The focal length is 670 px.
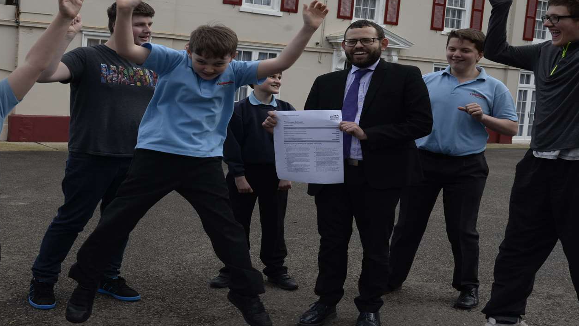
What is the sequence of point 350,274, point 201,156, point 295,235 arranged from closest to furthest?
point 201,156, point 350,274, point 295,235

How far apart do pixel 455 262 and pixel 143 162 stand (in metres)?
2.43

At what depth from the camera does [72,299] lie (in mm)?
3588

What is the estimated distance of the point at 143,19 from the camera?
4.15 metres

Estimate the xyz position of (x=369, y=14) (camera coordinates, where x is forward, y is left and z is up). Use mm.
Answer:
(19838, -2346, 4362)

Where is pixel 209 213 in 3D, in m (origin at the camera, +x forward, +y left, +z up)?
(3.67, 0.44, -0.28)

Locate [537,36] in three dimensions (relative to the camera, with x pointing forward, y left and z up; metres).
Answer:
(24.25, -8.72, 4.48)

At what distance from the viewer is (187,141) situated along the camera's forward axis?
359cm

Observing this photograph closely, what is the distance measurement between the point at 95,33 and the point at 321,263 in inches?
496

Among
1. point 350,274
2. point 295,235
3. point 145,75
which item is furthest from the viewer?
point 295,235

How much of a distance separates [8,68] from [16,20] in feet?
3.51

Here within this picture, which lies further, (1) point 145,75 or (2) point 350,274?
(2) point 350,274

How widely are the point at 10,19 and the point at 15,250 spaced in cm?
1045

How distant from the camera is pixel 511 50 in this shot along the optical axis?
4.31m

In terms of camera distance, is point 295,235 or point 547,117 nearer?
point 547,117

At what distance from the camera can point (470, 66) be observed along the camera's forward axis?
4967 millimetres

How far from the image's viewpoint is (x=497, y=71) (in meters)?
23.7

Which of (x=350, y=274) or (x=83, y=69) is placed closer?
(x=83, y=69)

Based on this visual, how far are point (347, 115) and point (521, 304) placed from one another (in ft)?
4.91

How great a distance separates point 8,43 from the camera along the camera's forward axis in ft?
47.5

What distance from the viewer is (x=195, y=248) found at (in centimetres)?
590

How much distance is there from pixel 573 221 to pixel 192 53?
2290 millimetres

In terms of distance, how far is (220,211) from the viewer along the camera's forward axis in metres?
3.67
